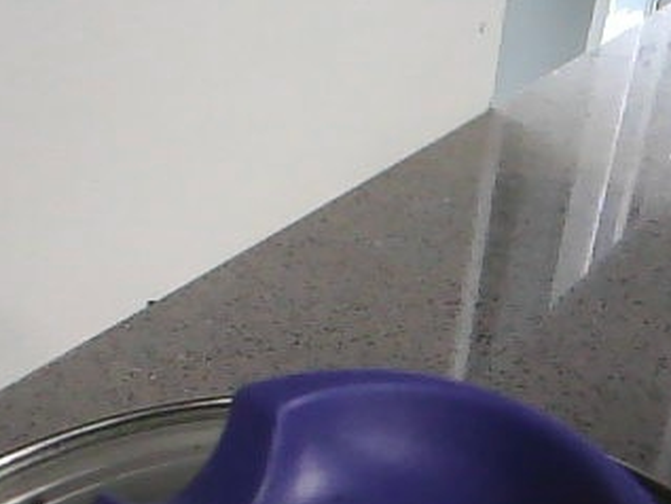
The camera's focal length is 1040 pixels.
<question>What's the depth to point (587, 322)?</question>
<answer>around 0.503 metres</answer>
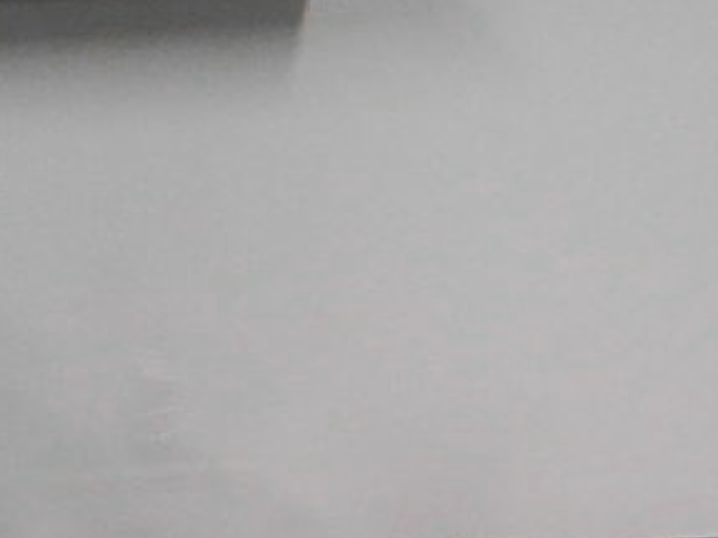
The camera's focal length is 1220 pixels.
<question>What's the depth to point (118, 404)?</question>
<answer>around 0.618 metres</answer>
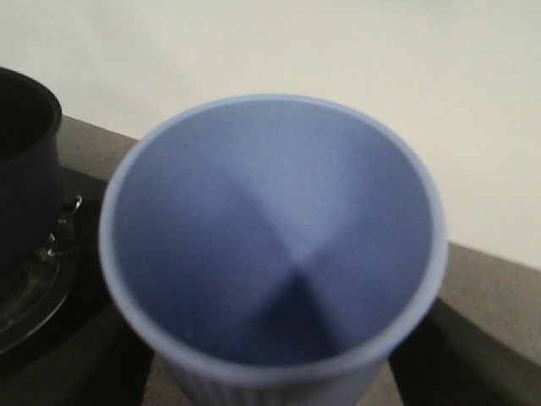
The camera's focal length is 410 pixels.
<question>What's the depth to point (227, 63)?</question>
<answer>around 0.455 metres</answer>
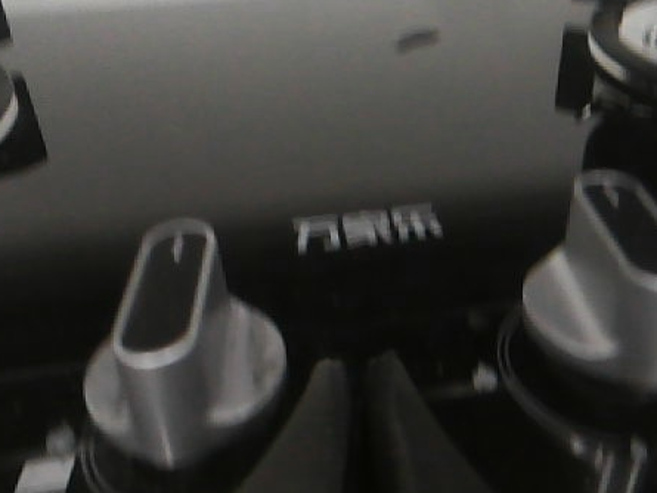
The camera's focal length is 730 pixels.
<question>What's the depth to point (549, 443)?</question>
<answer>around 0.162 metres</answer>
